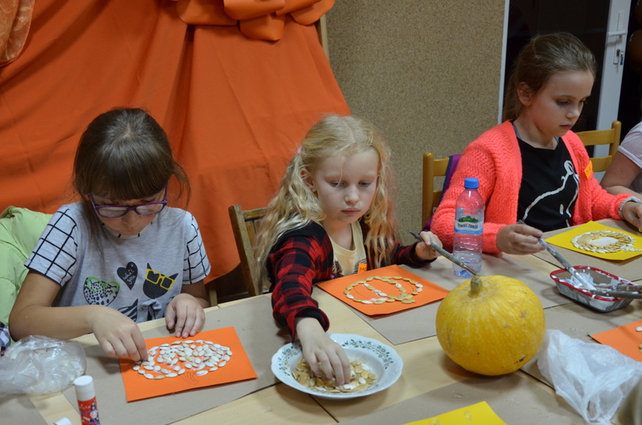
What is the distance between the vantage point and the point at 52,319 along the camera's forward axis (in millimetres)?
1081

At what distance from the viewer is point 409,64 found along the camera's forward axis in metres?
2.85

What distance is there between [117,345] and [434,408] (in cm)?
54

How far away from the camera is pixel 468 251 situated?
143 cm

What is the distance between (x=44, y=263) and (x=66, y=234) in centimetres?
8

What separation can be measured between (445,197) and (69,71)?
50.9 inches

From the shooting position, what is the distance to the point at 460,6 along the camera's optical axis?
9.55 feet

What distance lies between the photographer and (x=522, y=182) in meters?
1.83

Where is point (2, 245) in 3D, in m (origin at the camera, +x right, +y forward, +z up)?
(-0.83, 1.48, -0.09)

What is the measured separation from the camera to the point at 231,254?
2.07 metres

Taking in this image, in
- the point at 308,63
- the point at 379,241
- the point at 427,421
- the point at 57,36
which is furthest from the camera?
the point at 308,63

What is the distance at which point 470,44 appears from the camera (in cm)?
299

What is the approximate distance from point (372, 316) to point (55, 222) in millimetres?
732

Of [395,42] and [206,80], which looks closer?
[206,80]

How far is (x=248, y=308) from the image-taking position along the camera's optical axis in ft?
3.93

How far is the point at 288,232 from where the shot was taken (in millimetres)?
1341

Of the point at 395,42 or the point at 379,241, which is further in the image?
the point at 395,42

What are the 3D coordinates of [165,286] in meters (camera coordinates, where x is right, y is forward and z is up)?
(-0.39, 1.40, -0.18)

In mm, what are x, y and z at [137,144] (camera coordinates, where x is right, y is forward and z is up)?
(-386, 1185, 143)

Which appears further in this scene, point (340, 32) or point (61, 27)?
point (340, 32)

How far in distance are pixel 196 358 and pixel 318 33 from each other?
170 cm

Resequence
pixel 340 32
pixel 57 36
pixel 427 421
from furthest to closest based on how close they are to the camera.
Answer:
pixel 340 32, pixel 57 36, pixel 427 421

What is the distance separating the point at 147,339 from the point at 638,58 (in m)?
3.46
